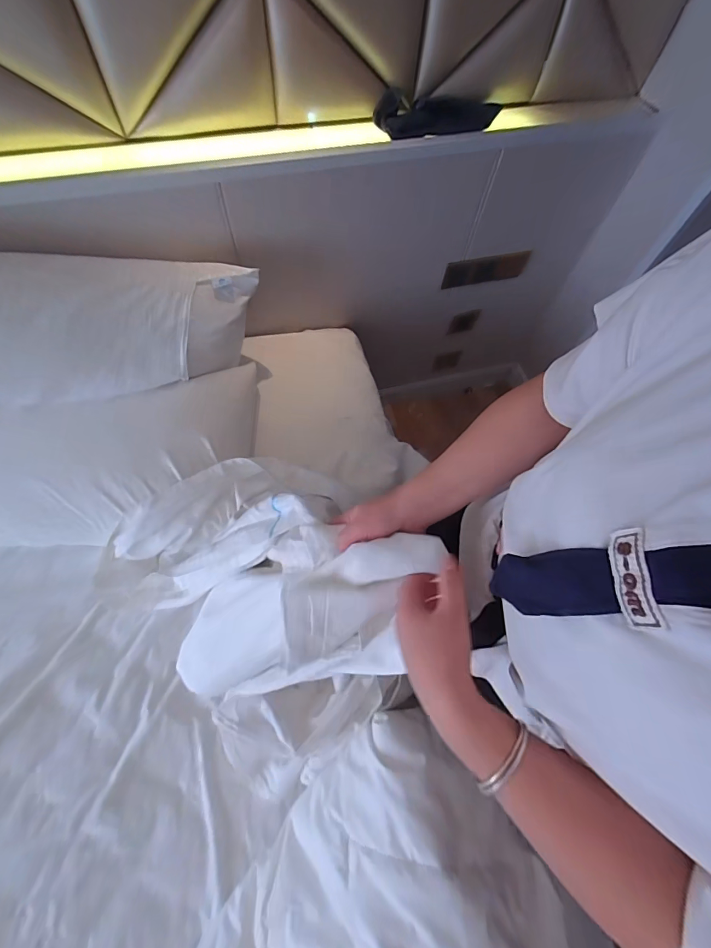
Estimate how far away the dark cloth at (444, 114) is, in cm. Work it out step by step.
Endpoints: (373, 110), (490, 125)
Physical size ≈ 25.0 cm
Size in pixels = √((490 - 373)² + (125 - 110)²) = 118 px
Focal length ≈ 400 px
Distance from the camera = focal length · physical size / size in pixels = 400 · 25.0 / 118 = 84.7 cm
